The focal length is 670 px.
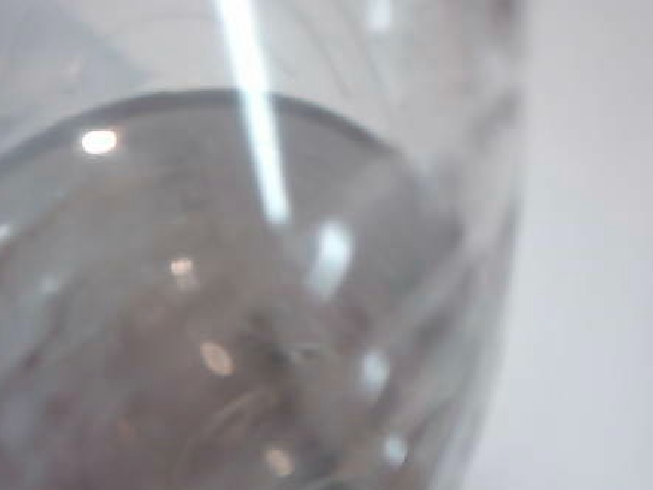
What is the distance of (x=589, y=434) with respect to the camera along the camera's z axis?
0.30 meters

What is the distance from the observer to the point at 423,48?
0.43 metres

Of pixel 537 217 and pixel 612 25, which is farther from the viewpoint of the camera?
pixel 612 25

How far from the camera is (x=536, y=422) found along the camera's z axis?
288mm

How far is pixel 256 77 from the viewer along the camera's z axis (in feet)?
1.30

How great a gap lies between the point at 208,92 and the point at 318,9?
0.287ft

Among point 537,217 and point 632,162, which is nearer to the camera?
point 537,217

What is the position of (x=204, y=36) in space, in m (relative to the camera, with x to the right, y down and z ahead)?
(-0.071, -0.121, 0.394)

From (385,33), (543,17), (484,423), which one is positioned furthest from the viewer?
(385,33)

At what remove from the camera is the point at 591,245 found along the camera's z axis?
0.31 meters

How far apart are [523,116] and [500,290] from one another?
0.253ft

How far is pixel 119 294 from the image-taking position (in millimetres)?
338

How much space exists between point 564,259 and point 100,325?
22.1 centimetres

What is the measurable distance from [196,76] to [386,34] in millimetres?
123

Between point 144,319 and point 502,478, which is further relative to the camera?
point 144,319

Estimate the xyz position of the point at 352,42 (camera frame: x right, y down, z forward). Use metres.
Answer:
(0.016, -0.125, 0.420)

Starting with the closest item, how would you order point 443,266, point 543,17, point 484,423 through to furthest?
point 484,423 → point 543,17 → point 443,266

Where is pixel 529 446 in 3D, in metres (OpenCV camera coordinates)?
(0.086, 0.085, 0.285)

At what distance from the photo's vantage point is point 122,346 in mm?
324

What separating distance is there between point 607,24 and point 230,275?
0.727 feet

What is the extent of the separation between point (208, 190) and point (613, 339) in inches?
8.63

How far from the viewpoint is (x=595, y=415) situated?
303 millimetres

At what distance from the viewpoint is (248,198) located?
0.38m
